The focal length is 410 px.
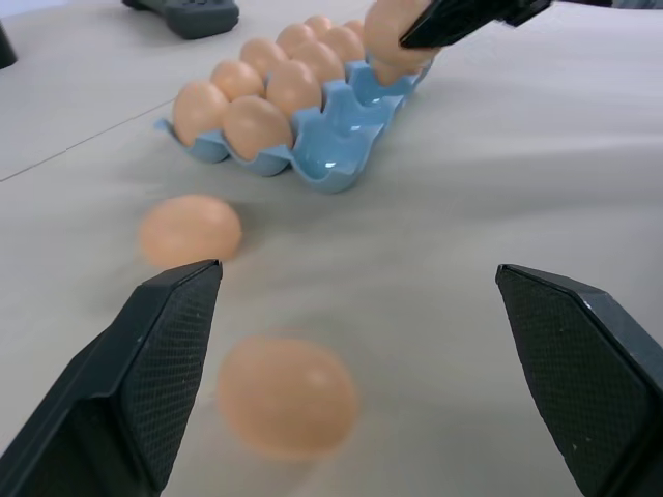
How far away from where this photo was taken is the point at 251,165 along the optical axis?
0.253 meters

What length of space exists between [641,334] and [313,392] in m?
0.086

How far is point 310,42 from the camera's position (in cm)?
31.4

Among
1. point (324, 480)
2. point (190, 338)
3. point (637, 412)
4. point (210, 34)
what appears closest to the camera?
point (637, 412)

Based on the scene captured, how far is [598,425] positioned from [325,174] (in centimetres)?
20.7

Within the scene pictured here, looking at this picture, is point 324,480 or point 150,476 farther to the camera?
point 324,480

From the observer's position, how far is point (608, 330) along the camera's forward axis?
0.065 metres

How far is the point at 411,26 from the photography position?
208 mm

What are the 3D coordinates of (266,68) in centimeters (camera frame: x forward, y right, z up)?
(31.8, -4.9, 14.2)

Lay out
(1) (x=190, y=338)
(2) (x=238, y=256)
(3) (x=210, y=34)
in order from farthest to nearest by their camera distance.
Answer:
1. (3) (x=210, y=34)
2. (2) (x=238, y=256)
3. (1) (x=190, y=338)

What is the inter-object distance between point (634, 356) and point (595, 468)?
2.1 centimetres

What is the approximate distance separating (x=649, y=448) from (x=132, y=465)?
75mm

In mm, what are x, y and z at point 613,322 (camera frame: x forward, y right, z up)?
(67, 47, -12)

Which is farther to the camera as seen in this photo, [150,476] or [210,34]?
[210,34]

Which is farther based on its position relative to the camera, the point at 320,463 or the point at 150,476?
the point at 320,463

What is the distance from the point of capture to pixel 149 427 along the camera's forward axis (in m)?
0.063

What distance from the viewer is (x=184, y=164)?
28.7 centimetres

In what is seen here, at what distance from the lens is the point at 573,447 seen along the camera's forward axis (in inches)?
2.80

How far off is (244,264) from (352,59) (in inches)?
8.59

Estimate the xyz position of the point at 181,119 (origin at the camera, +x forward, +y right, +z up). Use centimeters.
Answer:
(26.4, -9.6, 8.5)

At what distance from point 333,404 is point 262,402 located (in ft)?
0.071

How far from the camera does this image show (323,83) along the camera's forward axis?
0.298m

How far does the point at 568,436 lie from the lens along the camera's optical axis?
2.85 inches
